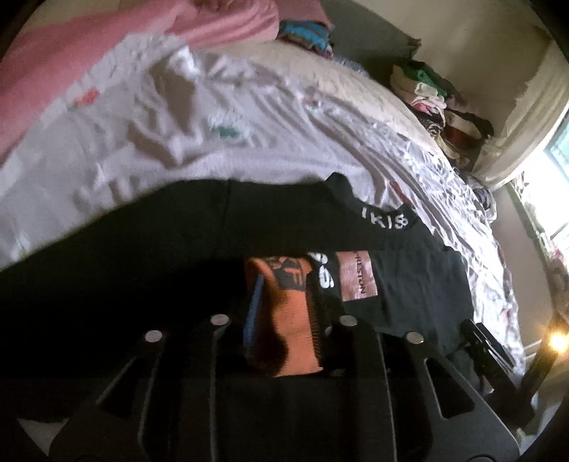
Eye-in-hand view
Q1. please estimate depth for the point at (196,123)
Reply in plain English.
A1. Approximately 0.228m.

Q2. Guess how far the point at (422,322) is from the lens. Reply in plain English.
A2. 0.187m or so.

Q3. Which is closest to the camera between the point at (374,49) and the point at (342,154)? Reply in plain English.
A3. The point at (342,154) is nearer the lens.

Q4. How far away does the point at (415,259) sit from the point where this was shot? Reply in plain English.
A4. It's roughly 0.231m from the lens.

